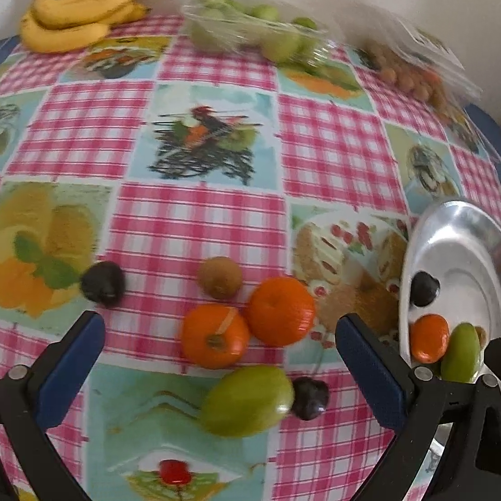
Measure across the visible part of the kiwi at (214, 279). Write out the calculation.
Actual size ≈ 2.8 cm
Endpoints: (195, 279), (243, 279)
Apparent size = 243 - 195 = 48 px
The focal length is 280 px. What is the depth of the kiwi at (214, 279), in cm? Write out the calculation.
Depth = focal length × actual size / apparent size = 280 × 2.8 / 48 = 16.3 cm
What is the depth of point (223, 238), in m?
0.19
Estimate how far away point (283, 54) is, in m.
0.27
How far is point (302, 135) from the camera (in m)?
0.23
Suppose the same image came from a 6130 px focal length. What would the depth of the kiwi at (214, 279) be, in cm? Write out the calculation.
Depth = focal length × actual size / apparent size = 6130 × 2.8 / 48 = 357.6 cm
